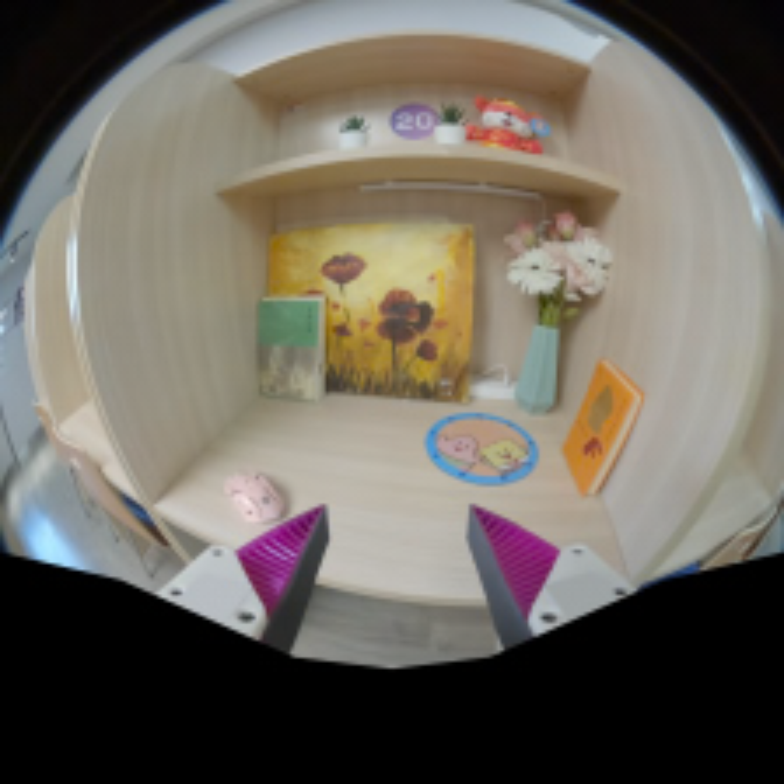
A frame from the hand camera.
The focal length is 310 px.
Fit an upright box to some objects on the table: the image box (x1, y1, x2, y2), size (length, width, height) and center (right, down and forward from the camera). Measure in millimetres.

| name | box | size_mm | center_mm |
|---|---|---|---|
| pink computer mouse | [224, 472, 284, 522] | [94, 62, 43] | [-205, 157, 402] |

